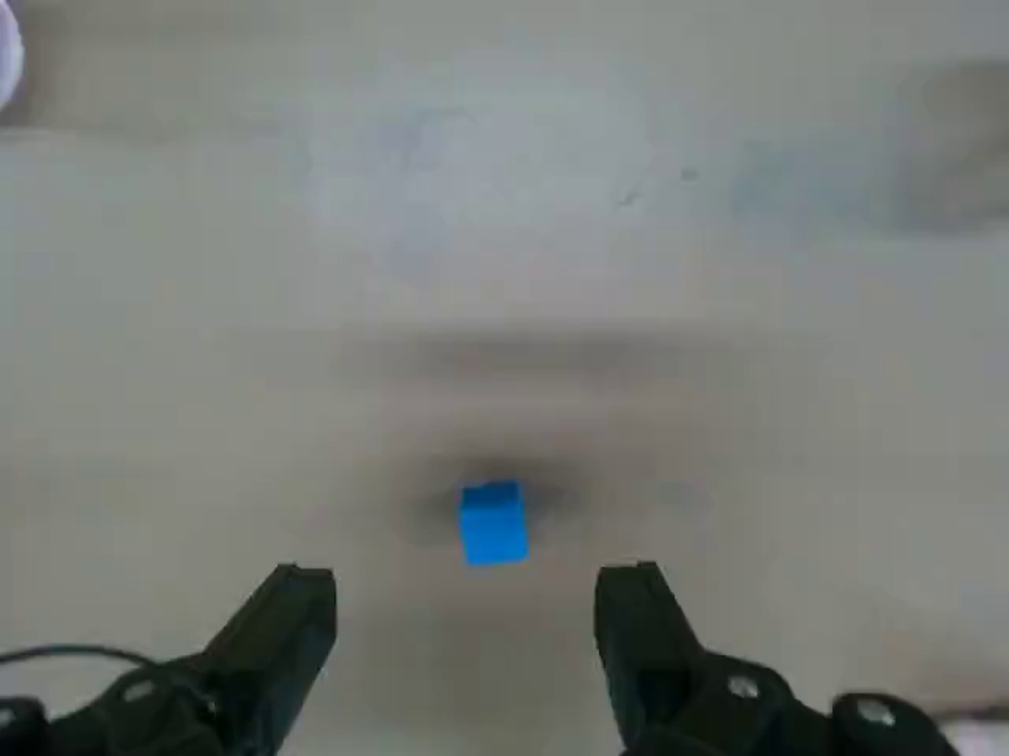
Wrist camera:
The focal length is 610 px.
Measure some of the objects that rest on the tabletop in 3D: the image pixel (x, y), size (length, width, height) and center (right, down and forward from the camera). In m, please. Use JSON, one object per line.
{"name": "blue cube", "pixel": [491, 514], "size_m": [0.038, 0.036, 0.039], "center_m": [-0.006, 0.082, 0.358]}

